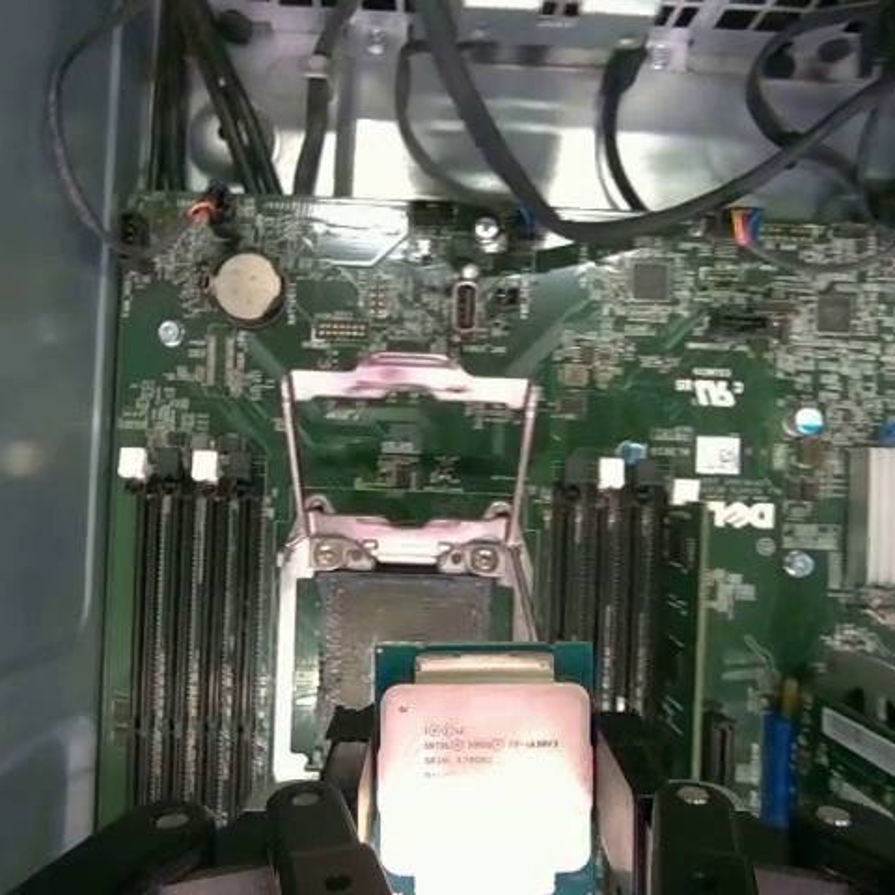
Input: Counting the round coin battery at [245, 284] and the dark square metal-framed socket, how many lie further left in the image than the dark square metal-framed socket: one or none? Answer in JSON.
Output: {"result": "one"}
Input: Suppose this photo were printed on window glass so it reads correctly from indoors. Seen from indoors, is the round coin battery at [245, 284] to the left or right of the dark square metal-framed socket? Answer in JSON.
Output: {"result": "left"}
